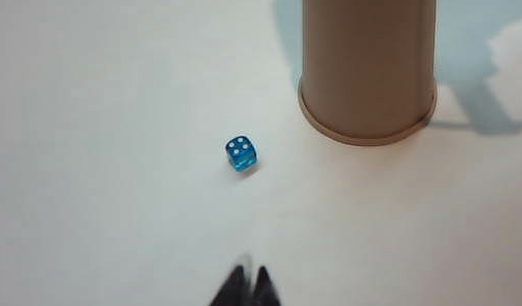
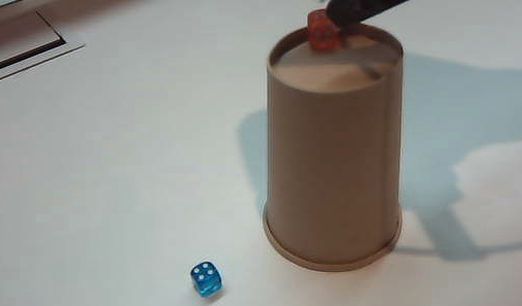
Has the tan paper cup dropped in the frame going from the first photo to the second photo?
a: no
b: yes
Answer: b
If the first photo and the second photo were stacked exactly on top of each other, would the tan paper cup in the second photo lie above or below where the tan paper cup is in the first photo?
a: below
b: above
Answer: a
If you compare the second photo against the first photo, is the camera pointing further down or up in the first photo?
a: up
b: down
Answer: b
